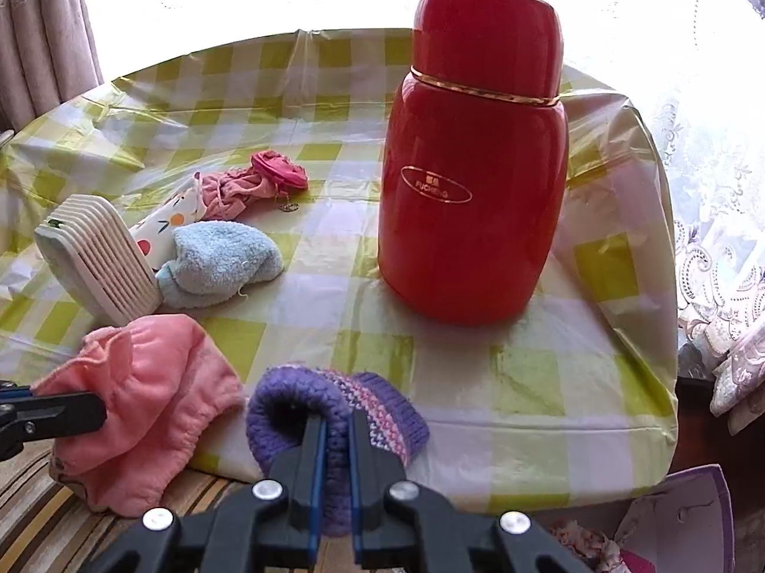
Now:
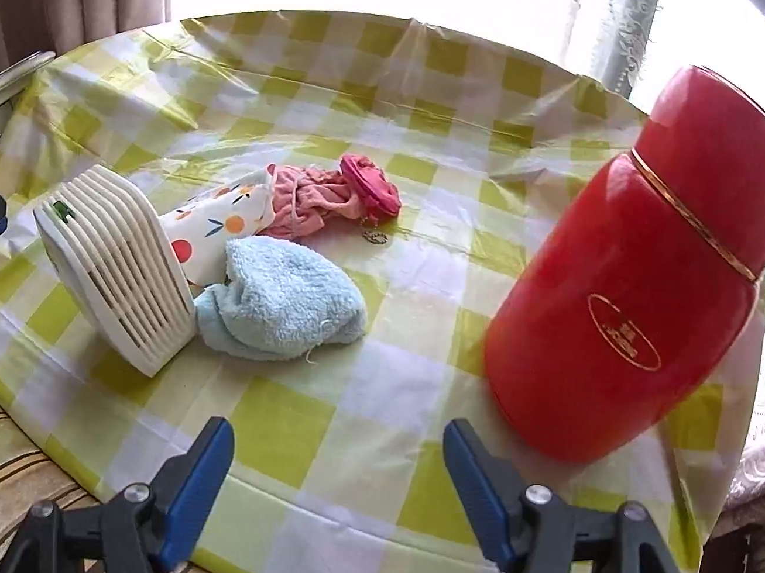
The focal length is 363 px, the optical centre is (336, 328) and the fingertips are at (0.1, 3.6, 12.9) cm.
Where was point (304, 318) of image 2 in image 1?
[230, 263]
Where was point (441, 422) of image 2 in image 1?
[351, 316]
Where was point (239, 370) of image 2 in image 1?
[194, 316]
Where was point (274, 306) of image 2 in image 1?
[205, 257]
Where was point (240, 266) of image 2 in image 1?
[180, 239]
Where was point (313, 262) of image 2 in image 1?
[234, 228]
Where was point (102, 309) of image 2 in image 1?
[91, 280]
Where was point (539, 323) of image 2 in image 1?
[397, 216]
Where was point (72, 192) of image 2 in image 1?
[59, 212]
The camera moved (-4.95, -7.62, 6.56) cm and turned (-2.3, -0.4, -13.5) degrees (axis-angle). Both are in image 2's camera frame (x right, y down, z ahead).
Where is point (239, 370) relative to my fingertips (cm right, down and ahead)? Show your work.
Same point in image 1: (194, 316)
Lens distortion: small
Without the rotation = (194, 316) rotated by (2.3, 0.4, 13.5) degrees = (205, 269)
Parallax in y = 269 - 370 = -101 px
Pixels from centre = 269 - 328 = -59 px
Depth = (focal length · move down - pixels from centre · move ahead) / parallax = (363 · (-7.62) - (-59) · 6.56) / (-101) = (-2766.06 - (-387.04)) / (-101) = -2379.02 / (-101) = 23.6 cm
Right of the camera ≈ -6.6 cm
Down from the camera ≈ 2.8 cm
From the fingertips = (right, down, depth) - fingertips = (-6.6, 2.8, 23.6) - (0.1, 3.6, 12.9) = (-6.7, -0.8, 10.7) cm
Would closing now pinch that exact spot? no
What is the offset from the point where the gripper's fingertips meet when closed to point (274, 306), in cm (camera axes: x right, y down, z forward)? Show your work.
Same point in image 1: (205, 257)
Lens distortion: too large to triangulate
Depth by eye ≈ 20.1 cm
Right of the camera = (x - centre x) · depth / focal length = (274 - 336) · 20.1 / 363 = -3.4 cm
Down from the camera = (y - centre y) · depth / focal length = (306 - 328) · 20.1 / 363 = -1.2 cm
From the fingertips = (right, down, depth) - fingertips = (-3.4, -1.2, 20.1) - (0.1, 3.6, 12.9) = (-3.5, -4.8, 7.2) cm
Would closing now pinch that exact spot? no
